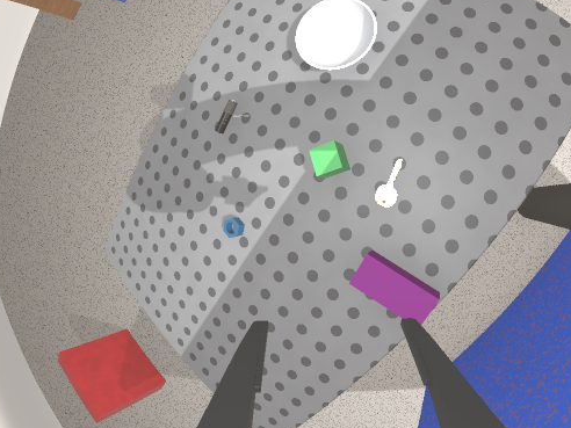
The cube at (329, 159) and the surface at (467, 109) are 16.8 centimeters apart.
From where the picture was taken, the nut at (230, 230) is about 45.4 centimeters away.
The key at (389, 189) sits 35.1 centimeters from the camera.
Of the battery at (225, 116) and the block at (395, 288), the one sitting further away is the battery.
